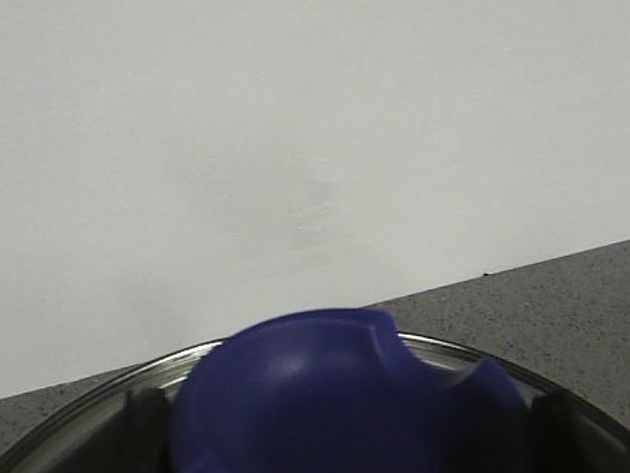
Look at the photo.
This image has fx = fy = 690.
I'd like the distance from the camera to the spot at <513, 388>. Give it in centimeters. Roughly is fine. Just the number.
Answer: 12
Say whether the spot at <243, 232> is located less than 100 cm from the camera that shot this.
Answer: Yes.
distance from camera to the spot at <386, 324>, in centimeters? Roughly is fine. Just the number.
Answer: 14
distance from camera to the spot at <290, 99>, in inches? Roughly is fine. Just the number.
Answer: 15
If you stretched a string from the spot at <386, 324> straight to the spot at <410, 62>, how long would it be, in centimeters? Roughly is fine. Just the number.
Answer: 29
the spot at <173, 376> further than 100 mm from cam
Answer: Yes.
